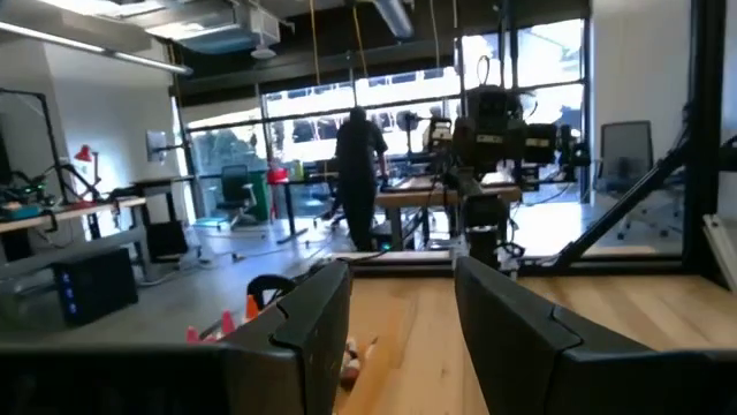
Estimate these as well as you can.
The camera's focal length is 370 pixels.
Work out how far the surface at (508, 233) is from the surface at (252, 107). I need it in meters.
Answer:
A string stretched from the surface at (508, 233) to the surface at (252, 107) would measure 4.864 meters.
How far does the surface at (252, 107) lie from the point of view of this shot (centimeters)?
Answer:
Measured from the camera, the surface at (252, 107) is 502.1 centimeters away.
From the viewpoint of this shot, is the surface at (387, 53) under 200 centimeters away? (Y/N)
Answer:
N
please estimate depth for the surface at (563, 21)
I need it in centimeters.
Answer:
The depth of the surface at (563, 21) is 390.2 centimeters.
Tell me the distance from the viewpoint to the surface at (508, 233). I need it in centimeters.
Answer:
From the lens, the surface at (508, 233) is about 77.1 centimeters away.
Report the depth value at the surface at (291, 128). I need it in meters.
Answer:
In this image, the depth of the surface at (291, 128) is roughly 4.929 meters.
